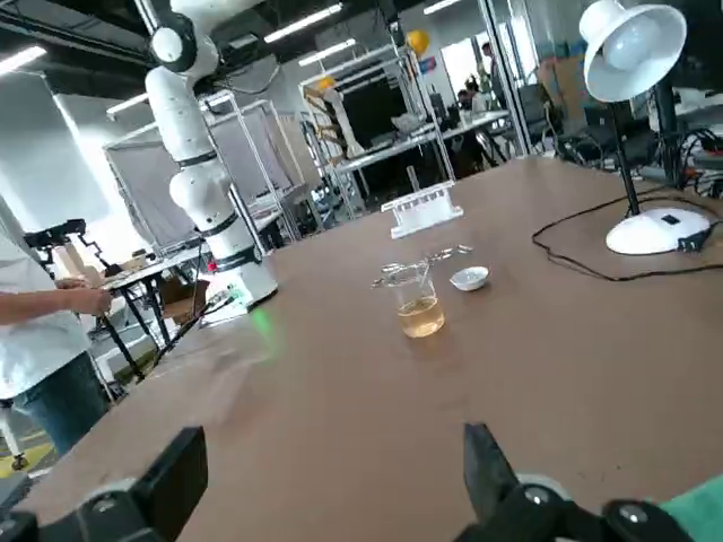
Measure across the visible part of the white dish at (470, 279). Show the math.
True size ≈ 6.6 cm
Edges: (451, 278), (487, 278)
Size in the image = 487 − 451 = 36 px
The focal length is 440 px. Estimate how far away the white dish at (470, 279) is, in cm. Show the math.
Depth = focal length × true size ÷ size in the image = 440 × 6.6 ÷ 36 = 80.7 cm
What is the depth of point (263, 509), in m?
0.468
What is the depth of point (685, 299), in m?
0.527
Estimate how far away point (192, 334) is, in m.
1.180
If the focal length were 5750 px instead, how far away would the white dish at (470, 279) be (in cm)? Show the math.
Depth = focal length × true size ÷ size in the image = 5750 × 6.6 ÷ 36 = 1054.2 cm
